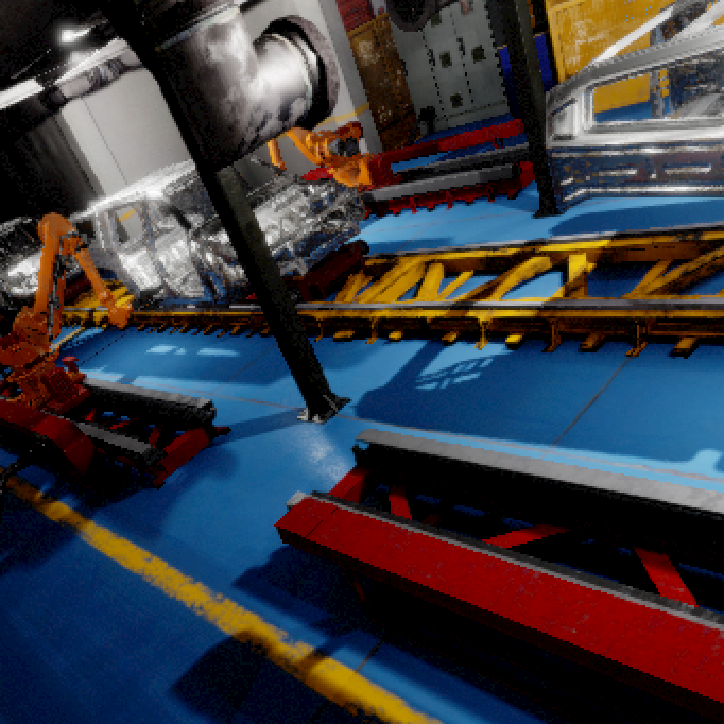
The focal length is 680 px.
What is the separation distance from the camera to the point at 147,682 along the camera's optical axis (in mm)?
3702

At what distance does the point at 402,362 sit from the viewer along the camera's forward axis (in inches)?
246

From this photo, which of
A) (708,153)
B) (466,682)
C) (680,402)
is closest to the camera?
(466,682)

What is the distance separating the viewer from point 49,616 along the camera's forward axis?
4.63m

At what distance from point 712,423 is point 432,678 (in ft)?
7.37

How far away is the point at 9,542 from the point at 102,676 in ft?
8.71

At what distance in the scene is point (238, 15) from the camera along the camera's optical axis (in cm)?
386

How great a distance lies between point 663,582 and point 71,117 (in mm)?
13970

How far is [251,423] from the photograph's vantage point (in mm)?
6267

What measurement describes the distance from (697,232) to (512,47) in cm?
288

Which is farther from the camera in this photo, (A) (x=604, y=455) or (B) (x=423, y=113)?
(B) (x=423, y=113)

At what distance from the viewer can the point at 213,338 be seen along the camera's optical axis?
8.84 meters

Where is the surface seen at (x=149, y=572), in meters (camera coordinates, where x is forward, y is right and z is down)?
(4.71, -1.57, 1.55)

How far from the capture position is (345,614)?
3.69 m

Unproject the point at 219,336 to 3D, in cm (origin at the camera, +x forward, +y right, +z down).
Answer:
(882, -187, -28)

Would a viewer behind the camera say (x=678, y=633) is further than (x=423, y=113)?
No

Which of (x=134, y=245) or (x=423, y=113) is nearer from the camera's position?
(x=134, y=245)

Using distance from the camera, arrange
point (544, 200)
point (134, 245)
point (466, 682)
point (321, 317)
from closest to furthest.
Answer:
1. point (466, 682)
2. point (321, 317)
3. point (544, 200)
4. point (134, 245)

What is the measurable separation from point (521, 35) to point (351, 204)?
2.37 metres

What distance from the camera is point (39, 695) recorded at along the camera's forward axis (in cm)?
391

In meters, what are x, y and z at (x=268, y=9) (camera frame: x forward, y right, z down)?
(13.94, -1.85, -6.43)

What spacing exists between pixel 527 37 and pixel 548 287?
8.62 ft

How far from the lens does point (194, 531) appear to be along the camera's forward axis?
4.98 m
